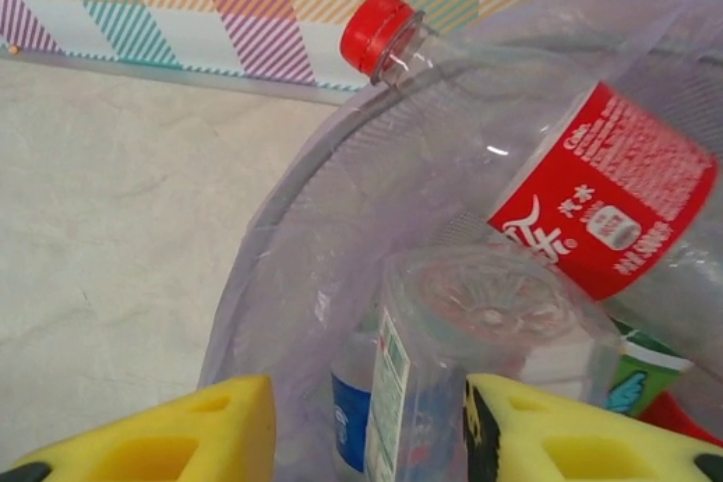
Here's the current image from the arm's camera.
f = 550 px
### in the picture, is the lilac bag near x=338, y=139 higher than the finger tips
Yes

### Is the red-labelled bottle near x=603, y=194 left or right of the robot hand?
right

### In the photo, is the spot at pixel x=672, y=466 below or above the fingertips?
Below

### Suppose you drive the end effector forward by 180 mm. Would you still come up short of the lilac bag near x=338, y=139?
No

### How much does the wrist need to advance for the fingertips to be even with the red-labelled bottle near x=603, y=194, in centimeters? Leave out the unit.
7.4

